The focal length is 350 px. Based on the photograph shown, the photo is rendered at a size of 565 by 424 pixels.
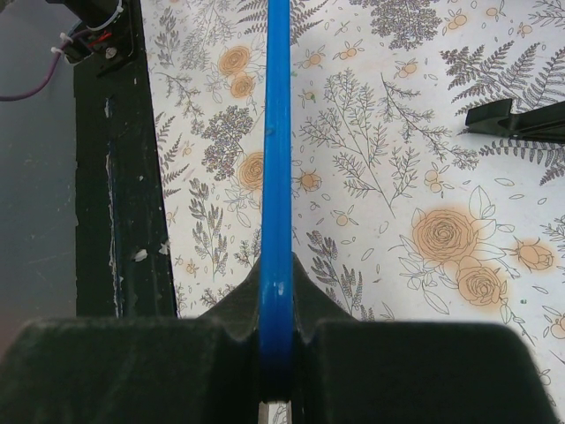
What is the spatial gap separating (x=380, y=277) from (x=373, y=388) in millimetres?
232

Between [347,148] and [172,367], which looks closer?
[172,367]

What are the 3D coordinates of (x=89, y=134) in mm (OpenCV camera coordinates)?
(-249, -105, 444)

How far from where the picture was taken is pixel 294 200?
0.31m

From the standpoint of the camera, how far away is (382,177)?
28.2 cm

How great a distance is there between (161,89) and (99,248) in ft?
0.66

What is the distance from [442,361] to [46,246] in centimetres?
47.8

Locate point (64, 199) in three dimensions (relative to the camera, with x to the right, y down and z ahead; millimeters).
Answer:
(-268, -21, 423)

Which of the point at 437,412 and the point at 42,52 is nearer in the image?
the point at 437,412

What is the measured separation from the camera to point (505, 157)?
252 mm

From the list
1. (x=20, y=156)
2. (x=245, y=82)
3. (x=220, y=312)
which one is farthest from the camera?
(x=20, y=156)

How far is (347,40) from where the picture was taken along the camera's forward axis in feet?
1.11

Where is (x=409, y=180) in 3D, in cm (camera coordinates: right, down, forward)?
(10.0, -2.8, 27.3)

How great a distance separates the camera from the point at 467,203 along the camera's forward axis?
252 mm

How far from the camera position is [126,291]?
13.56 inches

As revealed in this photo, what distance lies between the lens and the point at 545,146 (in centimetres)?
24.5

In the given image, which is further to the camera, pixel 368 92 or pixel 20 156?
pixel 20 156

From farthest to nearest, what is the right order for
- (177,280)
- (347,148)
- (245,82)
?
(245,82), (177,280), (347,148)

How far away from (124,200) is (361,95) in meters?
0.27

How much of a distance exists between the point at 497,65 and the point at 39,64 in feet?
2.10

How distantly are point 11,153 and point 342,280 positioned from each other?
1.712 feet

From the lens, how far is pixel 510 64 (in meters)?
0.27

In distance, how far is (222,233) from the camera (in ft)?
1.06
